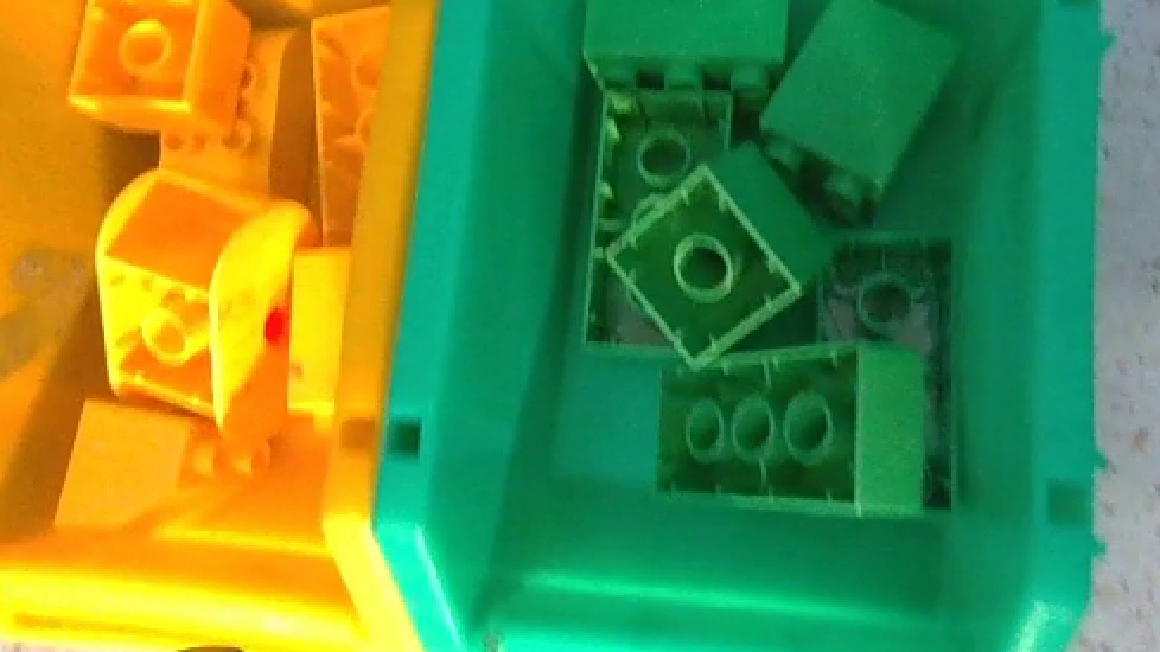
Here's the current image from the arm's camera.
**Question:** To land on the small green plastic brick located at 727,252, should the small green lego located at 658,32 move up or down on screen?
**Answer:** Down.

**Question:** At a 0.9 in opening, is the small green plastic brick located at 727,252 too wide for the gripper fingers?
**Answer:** Yes.

